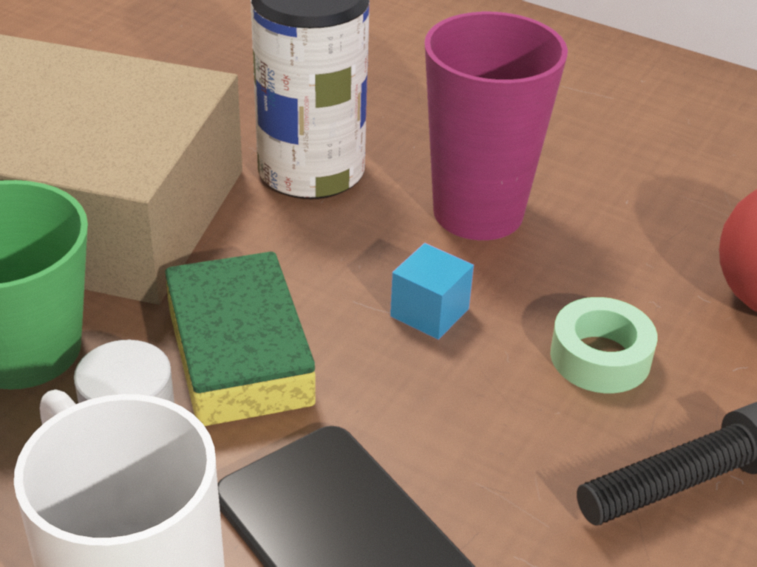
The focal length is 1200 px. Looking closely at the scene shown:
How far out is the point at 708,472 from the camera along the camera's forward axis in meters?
0.55

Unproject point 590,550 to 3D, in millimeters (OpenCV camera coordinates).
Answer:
(94, 118, 534)

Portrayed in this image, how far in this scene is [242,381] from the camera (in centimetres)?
56.8

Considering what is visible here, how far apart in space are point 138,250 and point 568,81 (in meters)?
0.36

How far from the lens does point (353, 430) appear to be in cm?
58.4

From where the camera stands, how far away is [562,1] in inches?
35.92

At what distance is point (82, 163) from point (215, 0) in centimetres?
32.7

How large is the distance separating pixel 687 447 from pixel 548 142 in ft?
0.94

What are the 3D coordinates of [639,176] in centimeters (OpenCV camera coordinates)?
(16.4, -6.7, 75.5)

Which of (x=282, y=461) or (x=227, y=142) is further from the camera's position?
(x=227, y=142)

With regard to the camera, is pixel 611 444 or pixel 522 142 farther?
pixel 522 142

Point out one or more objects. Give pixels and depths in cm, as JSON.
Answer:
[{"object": "sponge", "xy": [239, 338], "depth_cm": 58.8}, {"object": "can", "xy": [310, 94], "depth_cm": 67.3}]

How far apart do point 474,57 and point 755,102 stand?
245mm

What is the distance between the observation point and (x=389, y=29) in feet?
2.91

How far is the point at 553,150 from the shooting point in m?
0.77

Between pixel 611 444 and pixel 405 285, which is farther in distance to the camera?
pixel 405 285

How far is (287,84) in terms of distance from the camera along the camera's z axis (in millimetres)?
671

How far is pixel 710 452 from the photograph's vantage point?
1.803 feet
